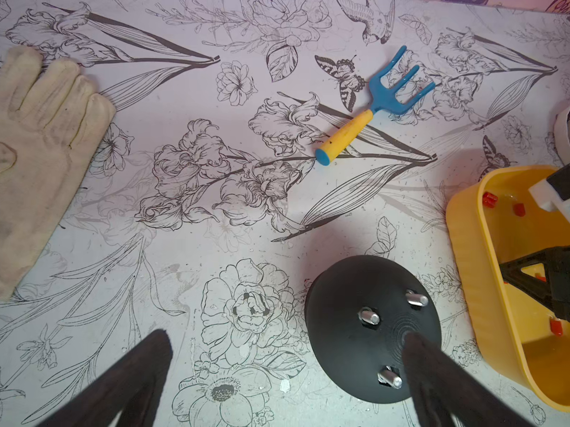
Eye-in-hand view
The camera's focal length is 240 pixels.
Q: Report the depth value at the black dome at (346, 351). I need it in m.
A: 0.183 m
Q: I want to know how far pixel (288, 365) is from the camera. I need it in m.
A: 0.268 m
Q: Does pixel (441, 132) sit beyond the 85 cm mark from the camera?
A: No
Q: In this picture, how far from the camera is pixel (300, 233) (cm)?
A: 29.9 cm
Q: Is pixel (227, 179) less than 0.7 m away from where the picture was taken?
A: Yes
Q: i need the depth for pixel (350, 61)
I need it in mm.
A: 366 mm
